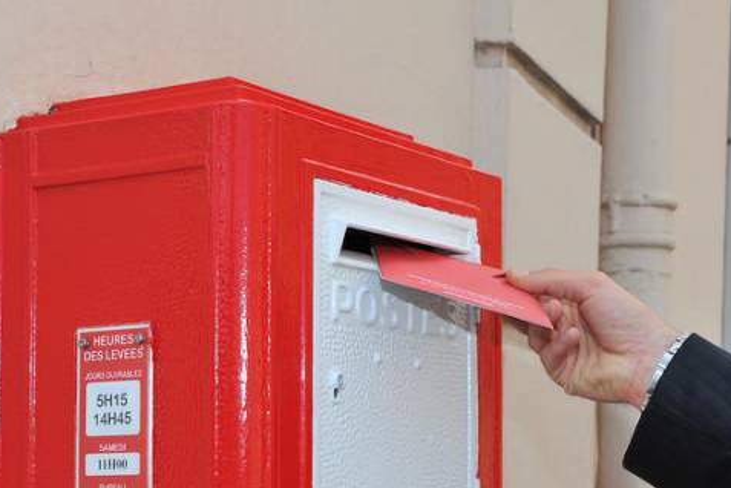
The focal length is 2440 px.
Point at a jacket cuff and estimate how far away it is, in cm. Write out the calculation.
Location: (678, 402)
Edge pixels: (639, 476), (716, 346)
Size in the image = √((716 - 639)² + (476 - 346)²) = 151 px
Real size ≈ 12.2 cm
Depth = focal length · real size / size in the image = 2440 · 12.2 / 151 = 197.1 cm
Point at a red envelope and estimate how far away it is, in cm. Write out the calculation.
Location: (458, 281)
Edge pixels: (377, 253), (550, 321)
Size in the image = √((550 - 377)² + (321 - 253)²) = 186 px
Real size ≈ 13.8 cm
Depth = focal length · real size / size in the image = 2440 · 13.8 / 186 = 181.0 cm
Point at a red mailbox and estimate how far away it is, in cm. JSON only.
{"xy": [233, 436], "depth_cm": 163.7}
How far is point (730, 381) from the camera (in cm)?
196.7
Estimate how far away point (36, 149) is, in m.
1.690
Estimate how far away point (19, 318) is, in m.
1.698
